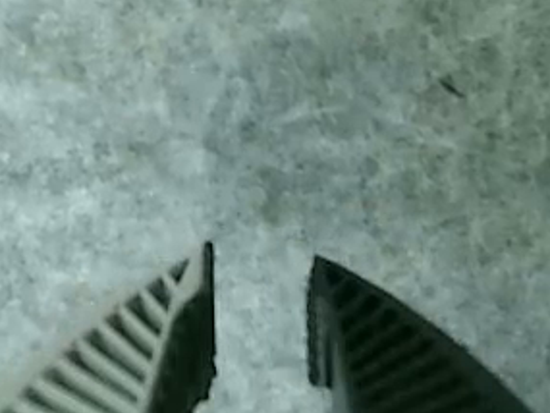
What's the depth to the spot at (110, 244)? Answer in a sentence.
That's 5.1 in.
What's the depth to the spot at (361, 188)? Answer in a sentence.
That's 4.9 in.
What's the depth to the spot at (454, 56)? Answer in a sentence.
That's 4.8 in.
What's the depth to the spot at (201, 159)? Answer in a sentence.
That's 4.9 in.
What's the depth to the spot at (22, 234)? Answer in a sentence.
That's 5.1 in.
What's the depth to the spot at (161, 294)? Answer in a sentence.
That's 4.4 in.
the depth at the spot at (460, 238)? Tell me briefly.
Close to 5.0 in.
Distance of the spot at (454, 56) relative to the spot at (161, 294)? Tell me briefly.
Around 2.0 in, point to point.
